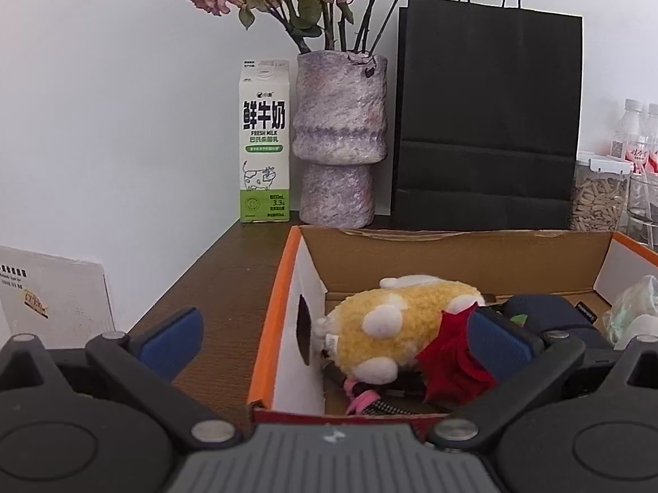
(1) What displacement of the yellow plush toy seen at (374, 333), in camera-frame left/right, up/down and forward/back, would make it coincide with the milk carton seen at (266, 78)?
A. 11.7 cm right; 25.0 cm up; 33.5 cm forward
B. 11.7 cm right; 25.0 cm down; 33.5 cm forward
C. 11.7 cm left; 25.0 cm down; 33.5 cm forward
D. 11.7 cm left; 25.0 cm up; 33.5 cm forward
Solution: D
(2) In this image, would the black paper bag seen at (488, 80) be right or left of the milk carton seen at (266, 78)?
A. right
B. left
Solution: A
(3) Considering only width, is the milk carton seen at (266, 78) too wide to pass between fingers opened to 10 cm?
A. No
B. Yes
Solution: A
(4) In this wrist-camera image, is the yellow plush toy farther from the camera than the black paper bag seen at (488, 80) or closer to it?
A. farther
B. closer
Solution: B
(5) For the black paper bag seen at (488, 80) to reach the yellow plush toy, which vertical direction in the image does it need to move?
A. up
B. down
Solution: B
